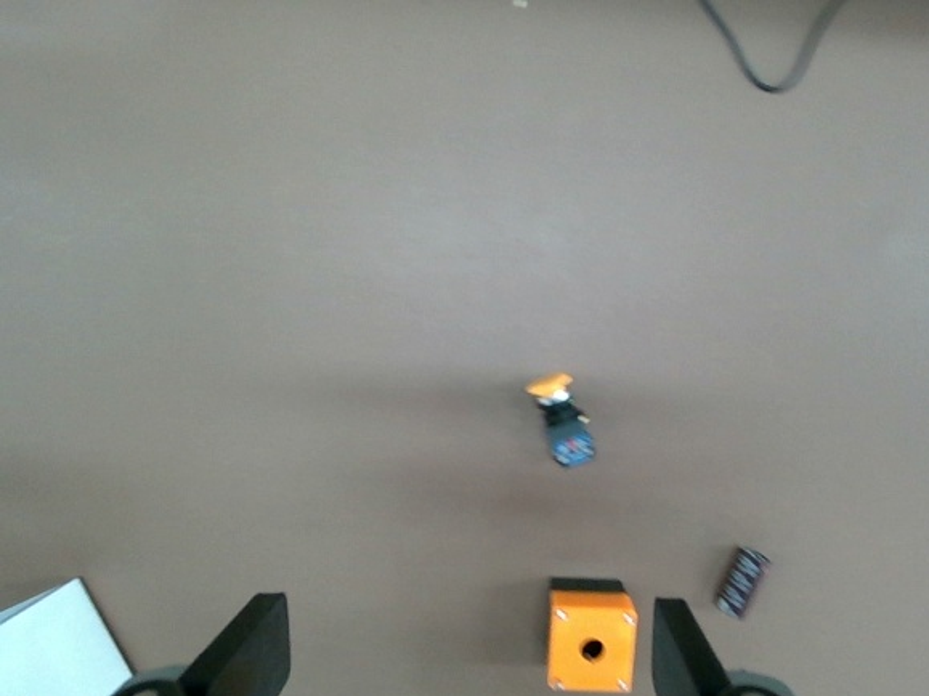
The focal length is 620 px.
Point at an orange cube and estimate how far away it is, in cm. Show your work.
Pixel: (592, 637)
Opposite edges: (589, 692), (594, 586)
Span in pixels = √((594 - 589)² + (692 - 586)²) = 106 px
True span ≈ 9.1 cm
Depth = focal length × true span / span in pixels = 620 × 9.1 / 106 = 53.2 cm
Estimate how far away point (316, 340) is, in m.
0.566
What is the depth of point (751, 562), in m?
0.579
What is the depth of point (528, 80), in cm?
53.8
